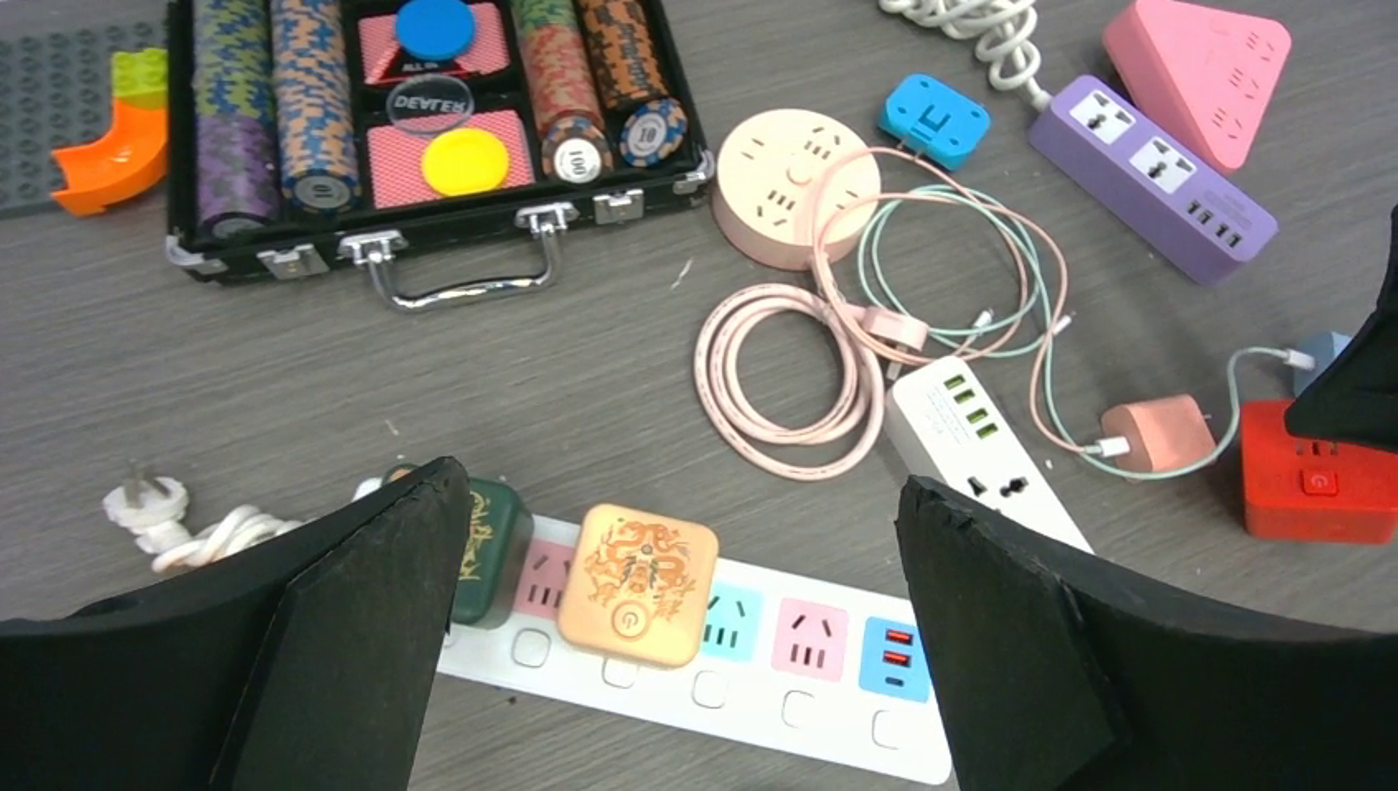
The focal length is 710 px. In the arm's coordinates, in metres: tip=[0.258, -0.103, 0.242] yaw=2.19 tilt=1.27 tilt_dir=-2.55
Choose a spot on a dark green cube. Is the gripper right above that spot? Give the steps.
Dark green cube: at (501, 519)
Where the gripper would land: (663, 583)
Gap right in the picture ≈ -0.066 m
Gap up in the picture ≈ 0.025 m
Picture right, in the arm's axes = (cos(yaw), sin(yaw)) = (cos(2.19), sin(2.19)) = (-0.580, 0.814)
Picture up, in the arm's axes = (-sin(yaw), cos(yaw)) = (-0.814, -0.580)
Move = gap right × picture right + gap up × picture up = -0.066 × (-0.580, 0.814) + 0.025 × (-0.814, -0.580) = (0.018, -0.068) m
New position = tip + move = (0.258, -0.103) + (0.018, -0.068) = (0.276, -0.171) m
Distance to move = √(0.018² + (-0.068)²) = 0.070 m
Lined up (within 0.02 m)? 0.070 ≥ 0.02, so no
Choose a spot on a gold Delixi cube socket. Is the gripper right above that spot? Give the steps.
Gold Delixi cube socket: at (633, 610)
Where the gripper would land: (663, 583)
Gap right in the picture ≈ -0.011 m
Gap up in the picture ≈ -0.010 m
Picture right, in the arm's axes = (cos(yaw), sin(yaw)) = (cos(2.19), sin(2.19)) = (-0.580, 0.814)
Picture up, in the arm's axes = (-sin(yaw), cos(yaw)) = (-0.814, -0.580)
Move = gap right × picture right + gap up × picture up = -0.011 × (-0.580, 0.814) + (-0.010) × (-0.814, -0.580) = (0.015, -0.003) m
New position = tip + move = (0.258, -0.103) + (0.015, -0.003) = (0.273, -0.106) m
Distance to move = √(0.015² + (-0.003)²) = 0.015 m
Lined up (within 0.02 m)? 0.015 < 0.02, so yes
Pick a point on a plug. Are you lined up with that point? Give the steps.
Plug: at (933, 119)
Where the gripper would land: (663, 583)
Gap right in the picture ≈ 0.174 m
Gap up in the picture ≈ 0.306 m
Picture right, in the arm's axes = (cos(yaw), sin(yaw)) = (cos(2.19), sin(2.19)) = (-0.580, 0.814)
Picture up, in the arm's axes = (-sin(yaw), cos(yaw)) = (-0.814, -0.580)
Move = gap right × picture right + gap up × picture up = 0.174 × (-0.580, 0.814) + 0.306 × (-0.814, -0.580) = (-0.350, -0.036) m
New position = tip + move = (0.258, -0.103) + (-0.350, -0.036) = (-0.092, -0.139) m
Distance to move = √((-0.350)² + (-0.036)²) = 0.352 m
Lined up (within 0.02 m)? 0.352 ≥ 0.02, so no
